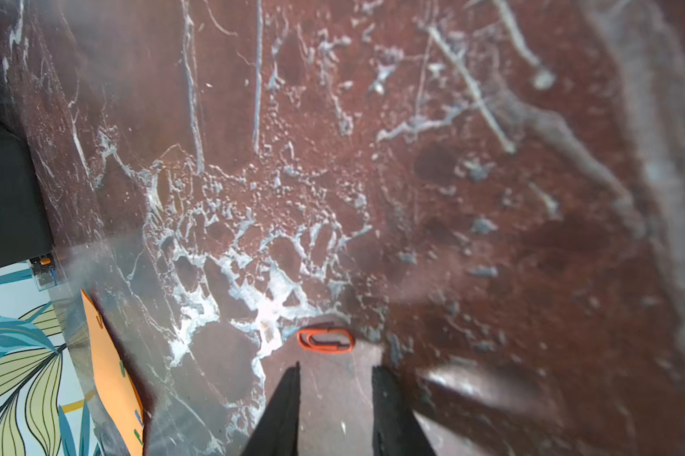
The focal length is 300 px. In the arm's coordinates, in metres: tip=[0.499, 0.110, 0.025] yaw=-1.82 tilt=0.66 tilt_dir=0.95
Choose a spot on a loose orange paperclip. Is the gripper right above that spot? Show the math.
Loose orange paperclip: at (325, 339)
Where the gripper would land: (353, 363)
Offset right in the image ≈ -0.012 m
Offset up in the image ≈ 0.004 m
Image right, in the arm's axes = (cos(yaw), sin(yaw)) = (cos(-1.82), sin(-1.82)) = (-0.247, -0.969)
Image up, in the arm's axes = (-sin(yaw), cos(yaw)) = (0.969, -0.247)
Move = offset right * image right + offset up * image up = -0.012 * (-0.247, -0.969) + 0.004 * (0.969, -0.247) = (0.007, 0.011) m
Goal = tip + move = (0.499, 0.110) + (0.007, 0.011) = (0.506, 0.121) m
Length of the move = sqrt(0.007^2 + 0.011^2) = 0.013 m
Lined up (within 0.02 m)? 0.013 < 0.02, so yes
